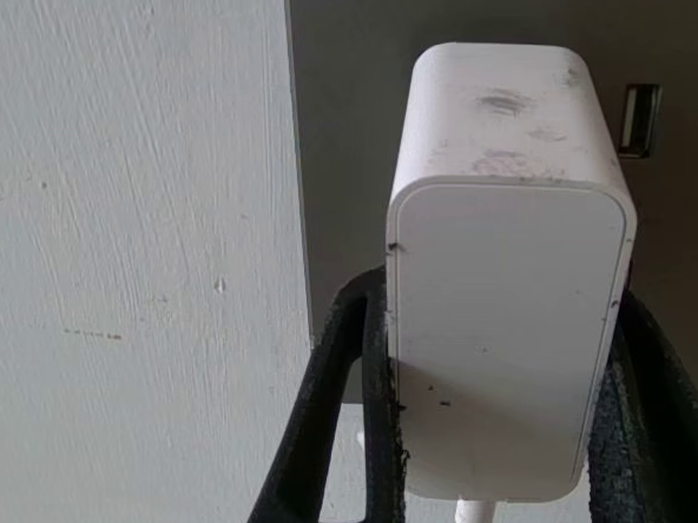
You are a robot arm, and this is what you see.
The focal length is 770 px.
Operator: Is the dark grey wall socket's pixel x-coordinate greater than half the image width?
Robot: yes
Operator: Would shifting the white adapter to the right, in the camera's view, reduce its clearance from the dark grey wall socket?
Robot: yes
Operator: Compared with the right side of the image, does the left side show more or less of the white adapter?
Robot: less
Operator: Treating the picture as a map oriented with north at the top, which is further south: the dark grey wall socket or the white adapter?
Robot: the white adapter
